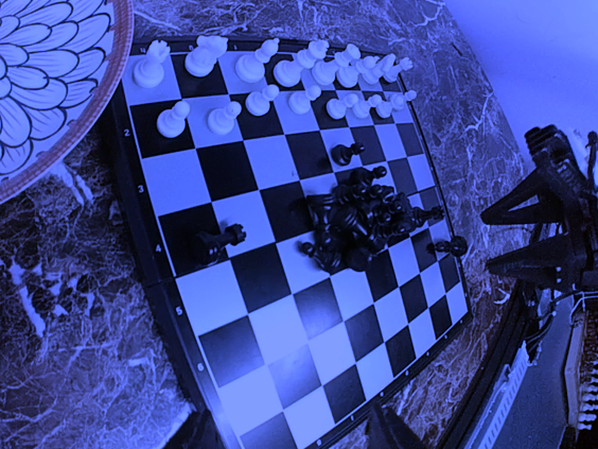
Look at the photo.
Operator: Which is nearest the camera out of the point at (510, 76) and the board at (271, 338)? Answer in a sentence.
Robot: Of the point at (510, 76) and the board at (271, 338), the camera is closer to the board at (271, 338).
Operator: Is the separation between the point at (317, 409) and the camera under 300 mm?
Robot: Yes
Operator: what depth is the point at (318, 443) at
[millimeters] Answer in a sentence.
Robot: The distance between the lens and the point at (318, 443) is 206 mm.
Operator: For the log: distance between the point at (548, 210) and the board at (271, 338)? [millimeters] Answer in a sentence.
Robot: The point at (548, 210) and the board at (271, 338) are 255 mm apart.
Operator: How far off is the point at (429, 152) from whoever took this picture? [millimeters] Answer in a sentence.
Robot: Relative to the camera, the point at (429, 152) sits at a depth of 337 mm.
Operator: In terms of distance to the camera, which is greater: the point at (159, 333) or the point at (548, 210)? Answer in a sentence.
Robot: Of the point at (159, 333) and the point at (548, 210), the more remote from the camera is the point at (548, 210).
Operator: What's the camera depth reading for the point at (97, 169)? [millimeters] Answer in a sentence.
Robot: The picture puts the point at (97, 169) at a depth of 175 mm.
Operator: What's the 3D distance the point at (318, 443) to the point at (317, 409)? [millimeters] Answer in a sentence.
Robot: distance from the point at (318, 443) to the point at (317, 409) is roughly 25 mm
